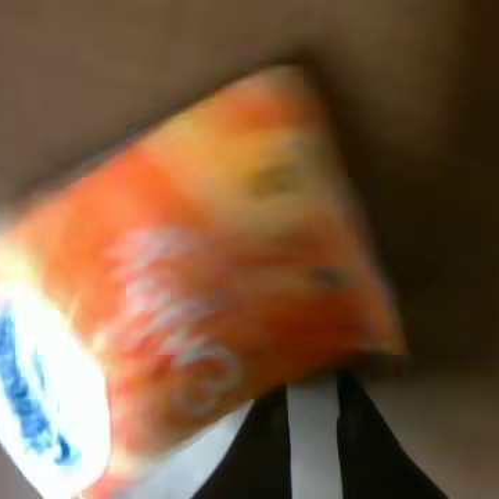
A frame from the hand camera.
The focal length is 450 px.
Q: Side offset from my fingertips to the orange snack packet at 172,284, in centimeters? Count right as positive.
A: -2.3
